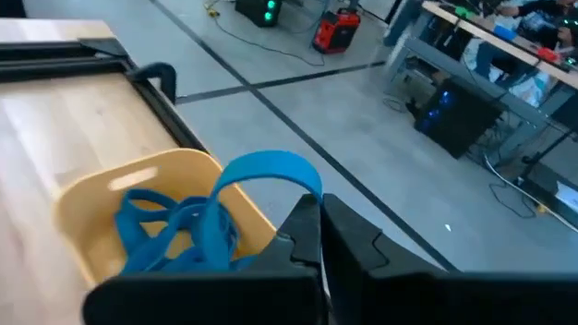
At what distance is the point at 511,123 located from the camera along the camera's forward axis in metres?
2.456

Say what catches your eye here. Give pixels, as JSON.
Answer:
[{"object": "blue band", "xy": [259, 175]}]

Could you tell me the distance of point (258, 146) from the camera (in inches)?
70.00

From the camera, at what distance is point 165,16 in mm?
2704

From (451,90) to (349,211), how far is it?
2.572 m

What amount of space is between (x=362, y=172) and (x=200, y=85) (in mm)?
1230

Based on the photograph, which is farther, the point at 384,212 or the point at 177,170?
the point at 384,212

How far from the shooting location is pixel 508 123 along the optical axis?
2442mm

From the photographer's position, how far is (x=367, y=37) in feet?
13.048

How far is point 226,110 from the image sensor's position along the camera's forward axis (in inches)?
76.22

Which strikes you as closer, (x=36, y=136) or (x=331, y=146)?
(x=36, y=136)

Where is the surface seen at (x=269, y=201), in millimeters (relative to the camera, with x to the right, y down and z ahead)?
(-100, 196, 1511)

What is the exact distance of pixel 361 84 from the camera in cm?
286.3

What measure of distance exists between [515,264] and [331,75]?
78.76 inches

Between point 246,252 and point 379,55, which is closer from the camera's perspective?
point 246,252

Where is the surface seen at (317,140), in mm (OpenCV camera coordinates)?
(186, -144, 2000)

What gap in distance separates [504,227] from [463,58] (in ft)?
4.354

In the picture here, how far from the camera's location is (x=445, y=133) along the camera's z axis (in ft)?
7.874
